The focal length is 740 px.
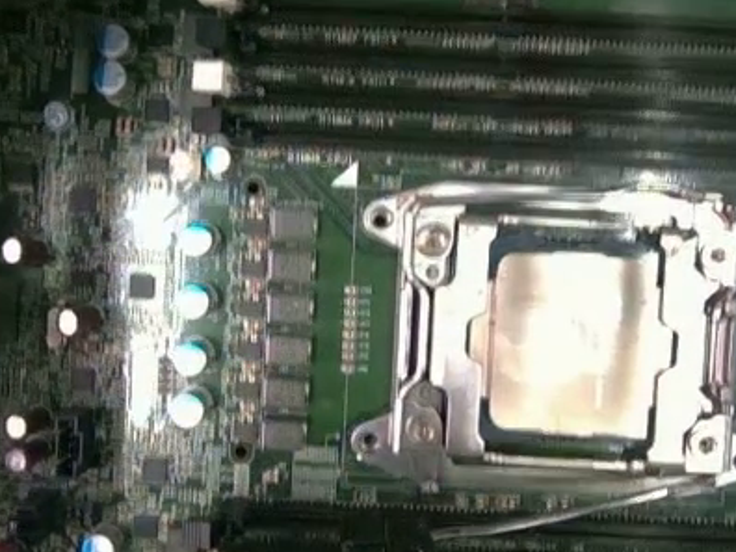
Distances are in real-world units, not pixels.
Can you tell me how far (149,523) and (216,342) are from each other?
0.162 ft

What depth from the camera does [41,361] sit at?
0.606 feet

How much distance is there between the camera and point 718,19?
0.608 feet

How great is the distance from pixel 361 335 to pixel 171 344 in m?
0.05

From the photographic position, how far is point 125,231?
0.18 m

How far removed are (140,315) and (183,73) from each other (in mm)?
62

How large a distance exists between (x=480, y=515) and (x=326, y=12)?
5.22 inches

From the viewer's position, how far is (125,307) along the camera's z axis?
0.18 m

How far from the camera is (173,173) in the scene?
18.3 cm

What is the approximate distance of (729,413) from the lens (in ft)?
0.61

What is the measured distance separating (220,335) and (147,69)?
0.230 ft

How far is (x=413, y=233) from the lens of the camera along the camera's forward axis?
0.598 feet

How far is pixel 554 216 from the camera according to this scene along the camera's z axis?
183 millimetres

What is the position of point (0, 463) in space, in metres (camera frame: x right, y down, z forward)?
(-0.094, 0.048, 0.184)

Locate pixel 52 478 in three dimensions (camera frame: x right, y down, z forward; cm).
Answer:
(-8.1, 5.2, 18.5)

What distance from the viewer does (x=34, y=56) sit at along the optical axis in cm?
18.3

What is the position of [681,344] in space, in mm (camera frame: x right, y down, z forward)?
(76, 17, 182)

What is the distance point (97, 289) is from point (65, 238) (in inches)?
0.60
